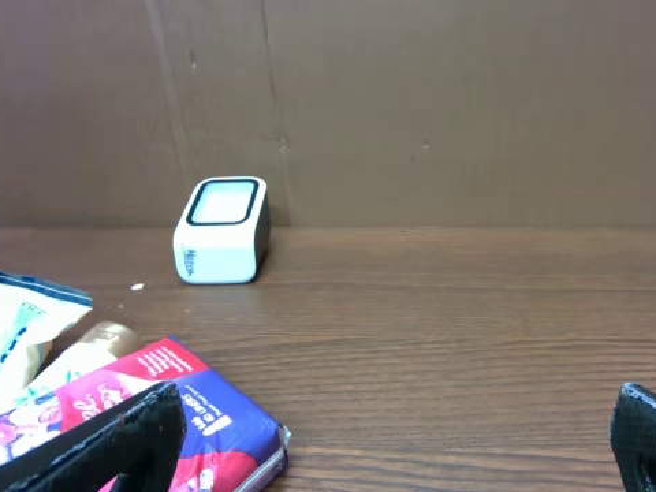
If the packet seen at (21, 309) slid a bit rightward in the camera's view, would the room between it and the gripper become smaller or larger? smaller
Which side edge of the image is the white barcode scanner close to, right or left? left
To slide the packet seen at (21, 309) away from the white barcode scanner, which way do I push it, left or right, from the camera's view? left
